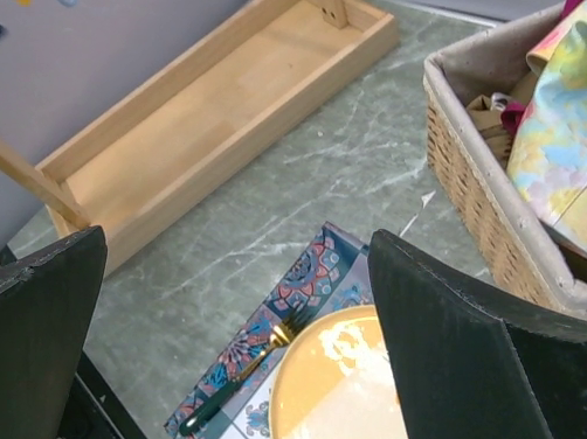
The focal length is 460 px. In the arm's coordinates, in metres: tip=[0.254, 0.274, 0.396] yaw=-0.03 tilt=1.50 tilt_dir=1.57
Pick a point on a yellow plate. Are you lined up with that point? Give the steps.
Yellow plate: at (336, 412)
Going straight down, the gripper lands at: (381, 414)
Gap right in the image ≈ -0.044 m
Gap up in the image ≈ 0.005 m
Image right, in the arm's axes = (cos(yaw), sin(yaw)) = (cos(-0.03), sin(-0.03)) = (1.000, -0.030)
Image up, in the arm's axes = (-sin(yaw), cos(yaw)) = (0.030, 1.000)
Move = gap right × image right + gap up × image up = -0.044 × (1.000, -0.030) + 0.005 × (0.030, 1.000) = (-0.044, 0.006) m
New position = tip + move = (0.254, 0.274) + (-0.044, 0.006) = (0.210, 0.280) m
Length of the move = √((-0.044)² + 0.006²) = 0.044 m
Lined up (within 0.02 m)? 0.044 ≥ 0.02, so no
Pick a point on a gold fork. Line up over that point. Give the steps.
Gold fork: at (294, 323)
Going straight down, the gripper lands at: (381, 414)
Gap right in the image ≈ -0.083 m
Gap up in the image ≈ 0.098 m
Image right, in the arm's axes = (cos(yaw), sin(yaw)) = (cos(-0.03), sin(-0.03)) = (1.000, -0.030)
Image up, in the arm's axes = (-sin(yaw), cos(yaw)) = (0.030, 1.000)
Move = gap right × image right + gap up × image up = -0.083 × (1.000, -0.030) + 0.098 × (0.030, 1.000) = (-0.080, 0.100) m
New position = tip + move = (0.254, 0.274) + (-0.080, 0.100) = (0.174, 0.374) m
Length of the move = √((-0.080)² + 0.100²) = 0.128 m
Lined up before the move (within 0.02 m)? 0.128 ≥ 0.02, so no
